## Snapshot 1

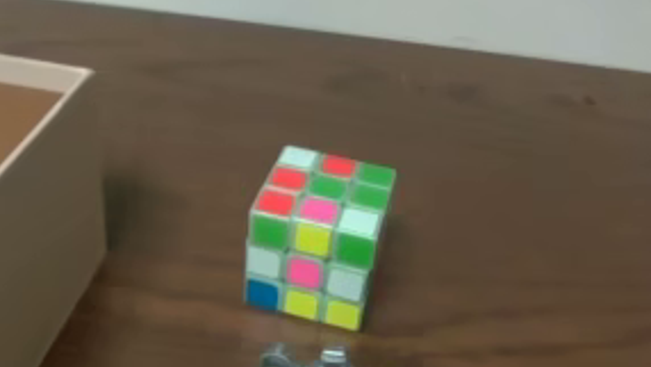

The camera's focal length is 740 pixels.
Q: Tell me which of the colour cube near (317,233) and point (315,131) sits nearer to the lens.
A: The colour cube near (317,233)
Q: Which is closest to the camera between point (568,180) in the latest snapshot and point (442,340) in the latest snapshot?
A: Point (442,340) in the latest snapshot
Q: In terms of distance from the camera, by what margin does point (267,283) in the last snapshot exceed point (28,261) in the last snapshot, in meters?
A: 0.061 meters
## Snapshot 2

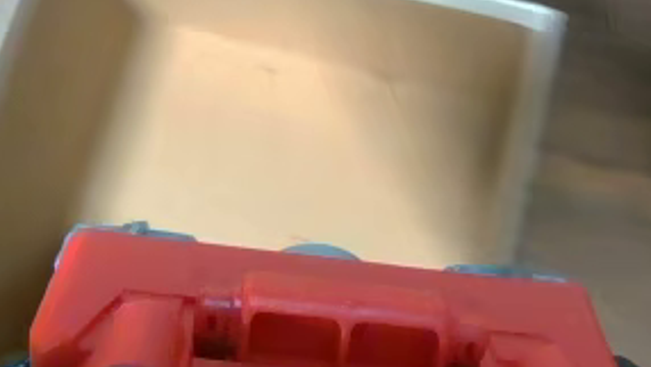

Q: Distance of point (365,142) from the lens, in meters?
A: 0.332 meters
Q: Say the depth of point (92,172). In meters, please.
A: 0.344 meters
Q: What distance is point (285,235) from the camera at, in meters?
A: 0.329 meters
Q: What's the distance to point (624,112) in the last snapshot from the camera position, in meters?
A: 0.323 meters
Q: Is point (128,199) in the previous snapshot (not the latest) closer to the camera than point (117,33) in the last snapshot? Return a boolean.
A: False
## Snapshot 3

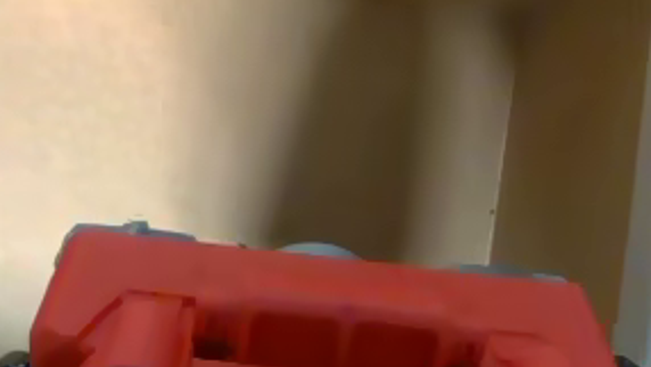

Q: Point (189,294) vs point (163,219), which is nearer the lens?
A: Point (189,294)
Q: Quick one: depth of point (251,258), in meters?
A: 0.086 meters
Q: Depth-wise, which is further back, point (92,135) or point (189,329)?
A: Point (92,135)
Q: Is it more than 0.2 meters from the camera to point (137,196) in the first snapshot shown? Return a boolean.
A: True
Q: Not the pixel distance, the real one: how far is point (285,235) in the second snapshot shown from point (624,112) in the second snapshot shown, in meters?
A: 0.158 meters
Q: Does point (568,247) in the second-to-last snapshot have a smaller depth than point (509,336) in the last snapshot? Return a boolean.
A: False
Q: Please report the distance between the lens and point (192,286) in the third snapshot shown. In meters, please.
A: 0.082 meters
